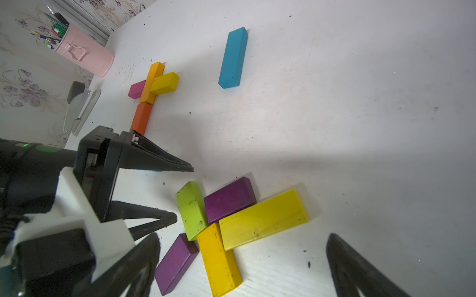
Distance the end effector must still advance to draw level with the purple block at 177,260? Give it in cm.
Approx. 5.8 cm
Check the distance from my fingertips to the lime-green block at 189,196. Give it in cm.
Approx. 13.3 cm
Estimate the straight-line distance from the gripper tips to the light blue block at 233,58. Give it in cm.
Approx. 22.9 cm
Would moving the gripper 10 cm in its pointing direction leave it still before the pale yellow block at 276,214? (yes/no)
No
Determine the vertical component, in the gripper camera image, of the purple block at 177,260's offset from the gripper's pointing line. Give it in cm.
Down 11.2 cm
Quick one: lateral offset from the jaws to the pale yellow block at 276,214? Give it in cm.
Right 3.4 cm
The purple block at 177,260 left of the gripper? (yes/no)
Yes
